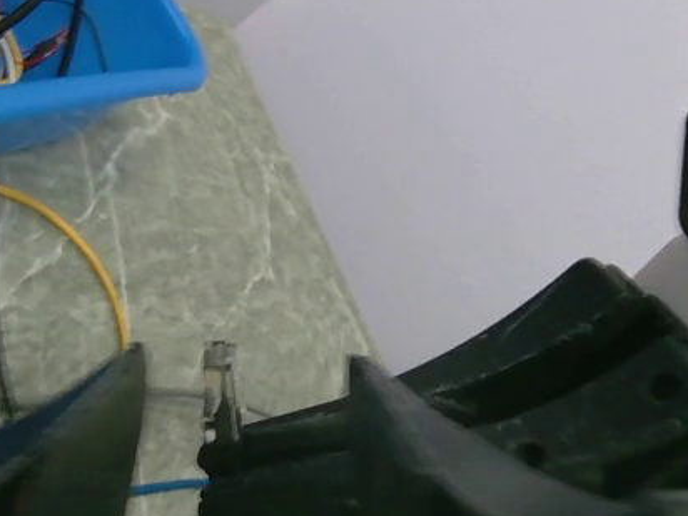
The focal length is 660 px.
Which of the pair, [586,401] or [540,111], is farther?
[540,111]

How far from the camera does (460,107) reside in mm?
815

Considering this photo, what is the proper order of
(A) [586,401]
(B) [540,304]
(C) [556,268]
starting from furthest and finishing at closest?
(C) [556,268] > (B) [540,304] > (A) [586,401]

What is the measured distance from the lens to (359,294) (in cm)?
86.9

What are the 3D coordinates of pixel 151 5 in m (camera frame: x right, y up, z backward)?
(-0.144, 0.189, -0.483)

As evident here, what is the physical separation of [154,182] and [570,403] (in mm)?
495

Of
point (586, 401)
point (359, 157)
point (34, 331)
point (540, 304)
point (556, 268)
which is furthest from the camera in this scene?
point (359, 157)

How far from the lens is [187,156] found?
2.167ft

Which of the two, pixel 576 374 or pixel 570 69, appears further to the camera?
pixel 570 69

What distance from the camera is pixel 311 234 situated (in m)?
0.83

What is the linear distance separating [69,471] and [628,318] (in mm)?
142

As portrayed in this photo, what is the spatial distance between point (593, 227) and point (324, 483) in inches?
26.33

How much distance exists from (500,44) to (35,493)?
80.5 cm

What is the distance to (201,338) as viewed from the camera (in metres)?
0.54

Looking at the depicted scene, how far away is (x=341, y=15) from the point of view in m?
0.88

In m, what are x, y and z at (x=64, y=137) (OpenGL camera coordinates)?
(-0.221, 0.096, -0.500)

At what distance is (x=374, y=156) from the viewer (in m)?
0.86

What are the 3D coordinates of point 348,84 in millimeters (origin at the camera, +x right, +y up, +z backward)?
(4, 228, -876)

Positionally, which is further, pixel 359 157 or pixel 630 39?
pixel 359 157

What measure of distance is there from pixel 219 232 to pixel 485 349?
495 mm

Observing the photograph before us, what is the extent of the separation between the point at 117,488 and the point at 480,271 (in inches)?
28.56

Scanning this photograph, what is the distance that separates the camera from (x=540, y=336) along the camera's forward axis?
177 millimetres

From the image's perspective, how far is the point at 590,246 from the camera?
2.479 feet
